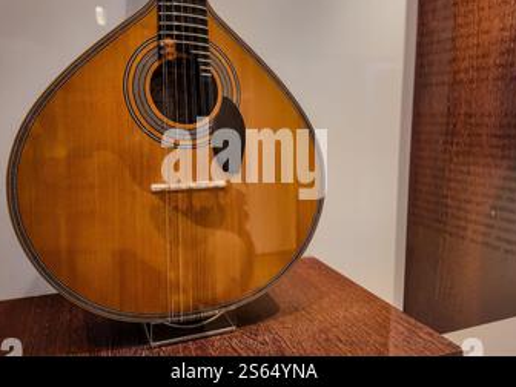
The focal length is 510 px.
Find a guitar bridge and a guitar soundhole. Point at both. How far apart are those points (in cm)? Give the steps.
Guitar bridge: at (188, 186), depth ≈ 58.4 cm
Guitar soundhole: at (183, 91), depth ≈ 59.2 cm
Gap across the image ≈ 11.2 cm
Depth gap = 59.2 - 58.4 = 0.8 cm
Distance = sqrt(gap across the image^2 + depth gap^2) = sqrt(11.2^2 + 0.8^2) = 11.2 cm
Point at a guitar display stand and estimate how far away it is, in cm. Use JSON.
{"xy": [188, 330], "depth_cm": 61.9}
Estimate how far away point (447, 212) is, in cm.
85.8
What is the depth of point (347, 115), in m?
0.867
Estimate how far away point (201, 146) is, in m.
0.594
